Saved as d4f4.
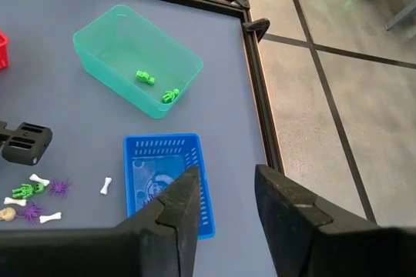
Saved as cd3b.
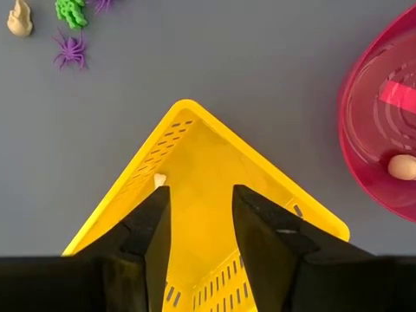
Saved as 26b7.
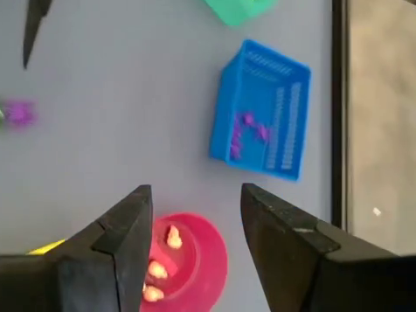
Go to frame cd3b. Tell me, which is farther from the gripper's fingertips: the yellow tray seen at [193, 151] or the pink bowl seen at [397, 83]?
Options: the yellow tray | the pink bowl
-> the pink bowl
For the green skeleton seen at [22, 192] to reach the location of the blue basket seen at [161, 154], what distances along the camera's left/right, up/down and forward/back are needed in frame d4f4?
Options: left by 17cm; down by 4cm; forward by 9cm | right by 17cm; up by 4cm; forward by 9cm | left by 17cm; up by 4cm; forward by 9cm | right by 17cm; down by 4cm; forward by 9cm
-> right by 17cm; up by 4cm; forward by 9cm
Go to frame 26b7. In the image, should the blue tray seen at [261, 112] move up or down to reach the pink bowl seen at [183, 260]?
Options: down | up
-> down
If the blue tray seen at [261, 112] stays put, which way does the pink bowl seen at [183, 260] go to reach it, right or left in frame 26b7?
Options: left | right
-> right
